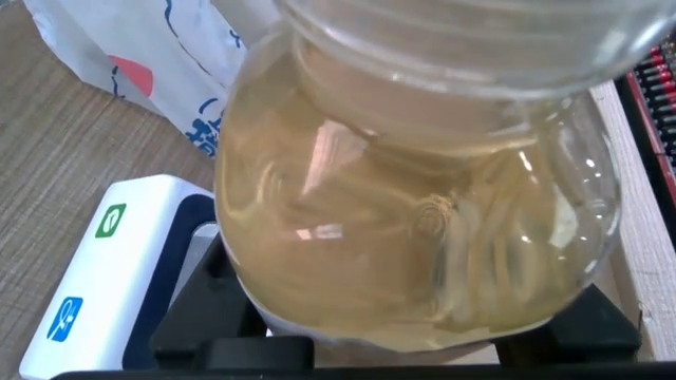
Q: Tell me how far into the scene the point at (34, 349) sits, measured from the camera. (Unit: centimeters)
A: The depth at the point at (34, 349) is 14.3 cm.
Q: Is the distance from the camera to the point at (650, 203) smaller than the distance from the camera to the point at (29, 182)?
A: No
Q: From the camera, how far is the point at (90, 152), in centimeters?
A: From the lens, the point at (90, 152) is about 18.6 cm away.
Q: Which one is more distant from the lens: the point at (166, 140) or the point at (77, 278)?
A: Of the pair the point at (166, 140) and the point at (77, 278), the one farther out is the point at (166, 140).
